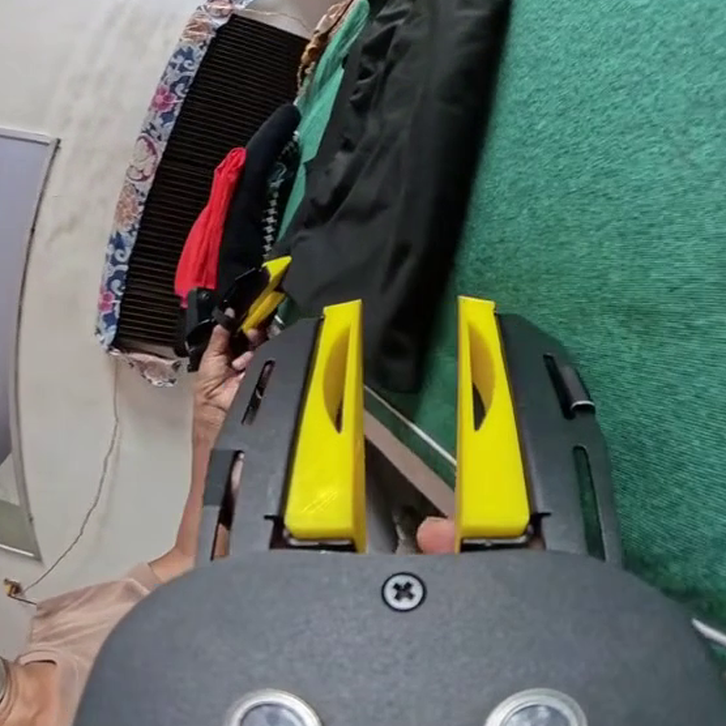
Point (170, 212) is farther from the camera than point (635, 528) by 1060 millimetres.
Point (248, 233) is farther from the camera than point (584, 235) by 646 millimetres.
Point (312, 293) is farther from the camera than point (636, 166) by 249 millimetres.
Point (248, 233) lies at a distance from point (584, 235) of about 769 millimetres.
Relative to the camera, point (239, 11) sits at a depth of 986 millimetres.
